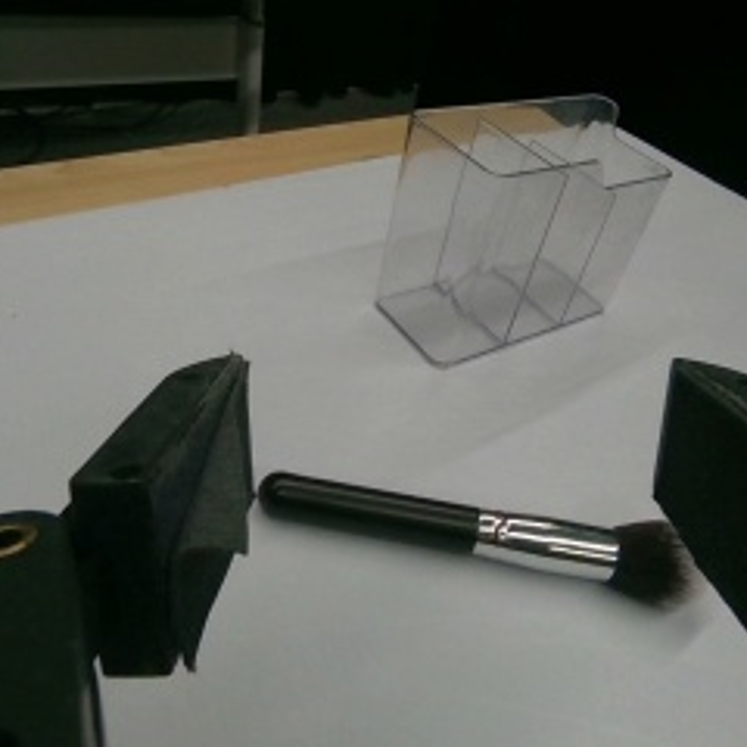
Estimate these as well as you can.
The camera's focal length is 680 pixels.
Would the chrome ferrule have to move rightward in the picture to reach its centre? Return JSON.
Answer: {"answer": "no"}
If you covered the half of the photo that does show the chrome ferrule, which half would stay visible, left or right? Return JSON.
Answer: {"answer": "left"}
